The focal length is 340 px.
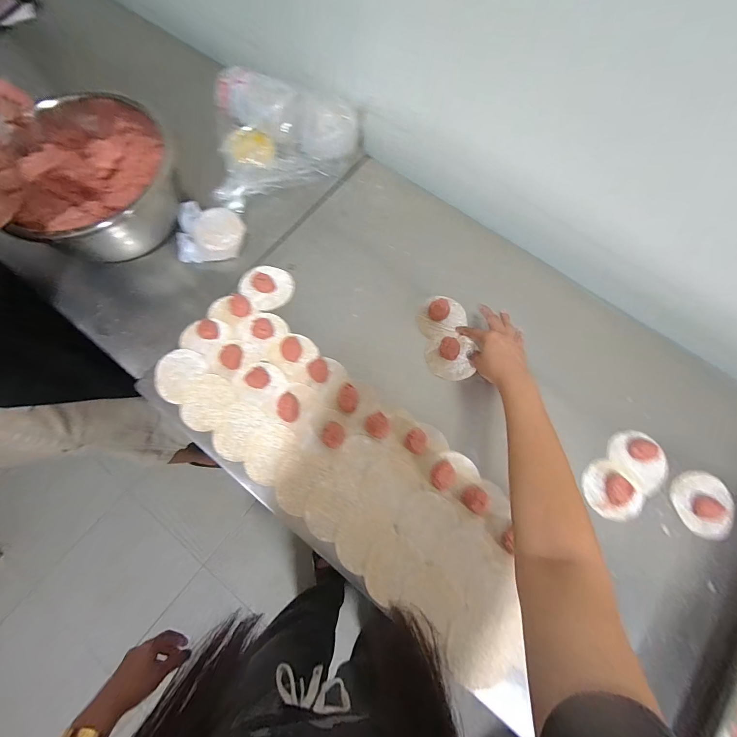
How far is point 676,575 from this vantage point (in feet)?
1.530

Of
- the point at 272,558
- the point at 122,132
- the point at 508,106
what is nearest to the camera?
the point at 122,132

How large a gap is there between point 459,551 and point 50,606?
1.545 metres

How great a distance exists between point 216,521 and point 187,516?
4.32 inches

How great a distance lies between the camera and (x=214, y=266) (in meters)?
0.614

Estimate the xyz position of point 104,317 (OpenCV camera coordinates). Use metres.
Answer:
(-0.454, -0.088, 0.587)

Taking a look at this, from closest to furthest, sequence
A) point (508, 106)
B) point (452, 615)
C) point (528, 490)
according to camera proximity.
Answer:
point (528, 490)
point (452, 615)
point (508, 106)

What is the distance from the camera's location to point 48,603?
3.888 ft

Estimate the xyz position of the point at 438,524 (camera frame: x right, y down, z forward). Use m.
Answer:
(0.099, 0.219, 0.479)

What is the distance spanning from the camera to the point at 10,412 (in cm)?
54.3

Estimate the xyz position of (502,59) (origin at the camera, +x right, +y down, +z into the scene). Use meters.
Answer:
(0.278, -0.639, 0.705)

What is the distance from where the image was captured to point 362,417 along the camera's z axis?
531mm

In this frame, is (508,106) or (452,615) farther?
(508,106)

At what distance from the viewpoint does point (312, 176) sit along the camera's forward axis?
650 mm

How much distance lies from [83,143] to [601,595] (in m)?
0.963

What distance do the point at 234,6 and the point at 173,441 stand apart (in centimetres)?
117.5

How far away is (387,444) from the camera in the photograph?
0.508 meters

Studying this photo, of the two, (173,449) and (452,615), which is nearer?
(452,615)

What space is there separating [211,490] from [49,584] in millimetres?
618

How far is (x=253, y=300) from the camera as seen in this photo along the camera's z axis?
0.582 metres

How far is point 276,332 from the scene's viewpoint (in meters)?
0.568

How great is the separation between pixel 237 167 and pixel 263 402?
1.427ft
